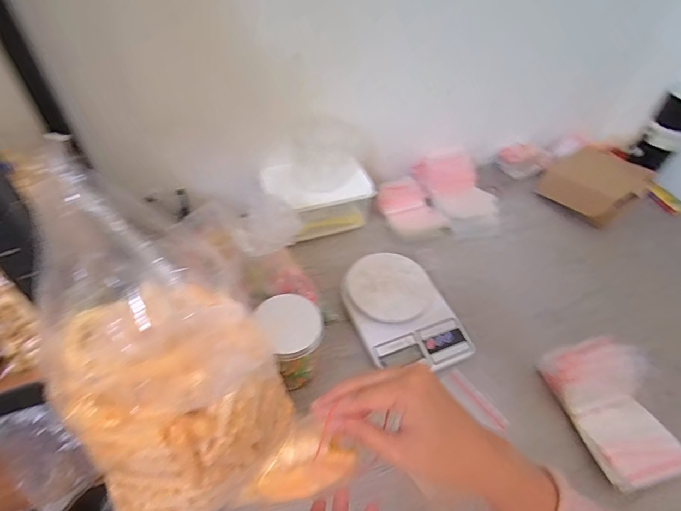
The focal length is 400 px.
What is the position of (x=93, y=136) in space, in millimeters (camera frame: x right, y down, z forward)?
(-372, -179, 608)

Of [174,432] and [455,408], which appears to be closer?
[455,408]

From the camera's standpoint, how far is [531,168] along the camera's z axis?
3.109 feet

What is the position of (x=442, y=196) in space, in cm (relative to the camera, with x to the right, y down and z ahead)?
(21.0, -12.2, 83.0)

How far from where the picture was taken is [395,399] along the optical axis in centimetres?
27.1

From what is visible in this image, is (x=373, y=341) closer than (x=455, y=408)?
No

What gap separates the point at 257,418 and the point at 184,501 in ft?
0.342

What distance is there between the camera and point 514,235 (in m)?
0.817

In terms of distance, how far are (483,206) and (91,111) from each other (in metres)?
0.705

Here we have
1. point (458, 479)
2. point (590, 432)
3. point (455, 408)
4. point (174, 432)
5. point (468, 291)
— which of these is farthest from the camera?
point (468, 291)

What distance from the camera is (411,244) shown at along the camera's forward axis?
75.4 cm

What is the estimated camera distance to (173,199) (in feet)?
2.329

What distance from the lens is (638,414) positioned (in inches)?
21.25

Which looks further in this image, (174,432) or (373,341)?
(373,341)

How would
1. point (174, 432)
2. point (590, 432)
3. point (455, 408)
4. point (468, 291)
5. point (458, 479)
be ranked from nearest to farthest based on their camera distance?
point (458, 479), point (455, 408), point (174, 432), point (590, 432), point (468, 291)

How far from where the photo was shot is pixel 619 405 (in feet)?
1.770

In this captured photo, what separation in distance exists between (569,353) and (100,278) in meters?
0.576

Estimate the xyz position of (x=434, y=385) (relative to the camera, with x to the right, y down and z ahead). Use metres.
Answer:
(0.065, 0.091, 0.282)

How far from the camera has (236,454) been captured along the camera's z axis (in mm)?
385

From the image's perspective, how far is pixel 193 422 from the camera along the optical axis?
0.334m

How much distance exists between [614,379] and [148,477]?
57.8 centimetres

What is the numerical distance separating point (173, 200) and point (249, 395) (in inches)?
17.91

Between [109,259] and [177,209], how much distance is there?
0.390 metres
